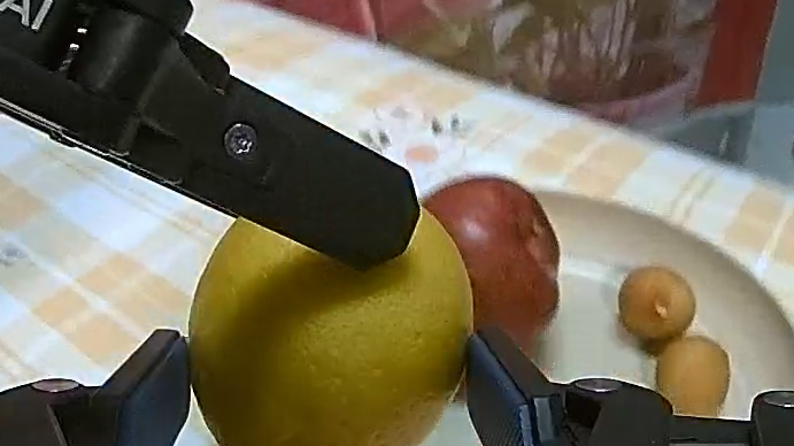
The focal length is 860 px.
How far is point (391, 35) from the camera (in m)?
0.83
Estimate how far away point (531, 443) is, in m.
0.10
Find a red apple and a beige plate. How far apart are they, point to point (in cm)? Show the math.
Red apple: pixel (501, 250), depth ~ 27.0 cm
Beige plate: pixel (771, 318), depth ~ 27.1 cm
Difference in the image plane ~ 10.5 cm
Depth difference = 27.1 - 27.0 = 0.1 cm
Distance = sqrt(difference in the image plane**2 + depth difference**2) = sqrt(10.5**2 + 0.1**2) = 10.5 cm
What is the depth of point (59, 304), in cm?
34.0
